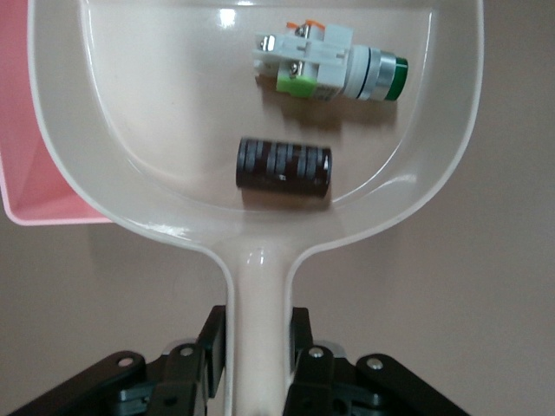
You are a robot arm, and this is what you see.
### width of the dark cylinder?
I'd put it at 26 mm.

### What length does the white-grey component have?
It's about 77 mm long.

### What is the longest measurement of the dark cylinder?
About 47 mm.

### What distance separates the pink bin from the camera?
I'd say 282 mm.

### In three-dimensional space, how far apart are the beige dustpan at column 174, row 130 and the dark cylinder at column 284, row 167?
About 62 mm.

